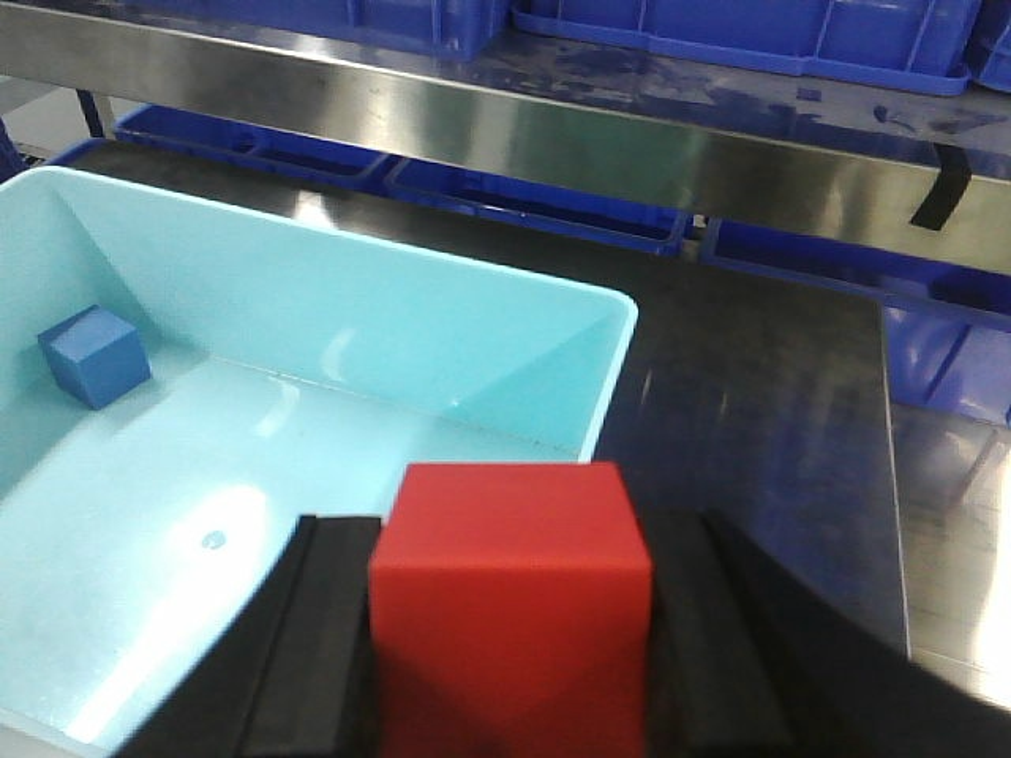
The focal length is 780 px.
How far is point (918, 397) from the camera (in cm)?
112.0
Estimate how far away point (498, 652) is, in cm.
9.4
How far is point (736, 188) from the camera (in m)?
0.51
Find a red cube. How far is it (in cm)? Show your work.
Location: (511, 607)
Opposite edges: (370, 610), (651, 610)
Apparent span = 651 - 370 = 281 px
Physical span: about 3.3 cm
Depth = focal length * physical span / apparent span = 780 * 3.3 / 281 = 9.2 cm
